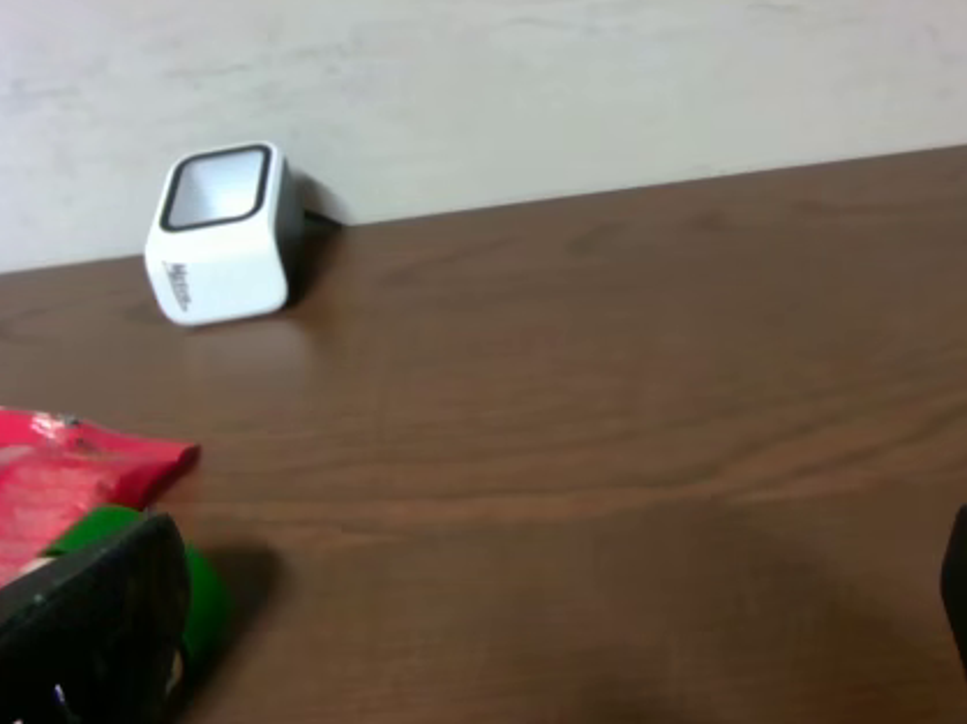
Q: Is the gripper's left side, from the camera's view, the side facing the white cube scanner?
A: Yes.
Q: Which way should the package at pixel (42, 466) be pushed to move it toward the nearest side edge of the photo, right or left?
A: Left.
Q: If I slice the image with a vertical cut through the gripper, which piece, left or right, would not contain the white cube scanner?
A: Right.
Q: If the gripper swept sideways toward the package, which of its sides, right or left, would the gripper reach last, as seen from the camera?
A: Left.
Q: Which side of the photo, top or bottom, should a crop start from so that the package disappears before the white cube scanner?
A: Bottom.
